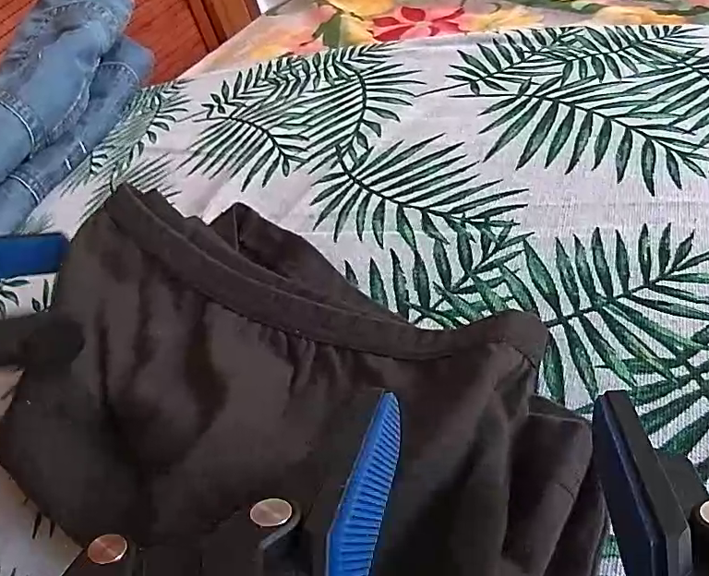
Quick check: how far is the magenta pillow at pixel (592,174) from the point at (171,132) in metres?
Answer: The camera can't see the magenta pillow from here.
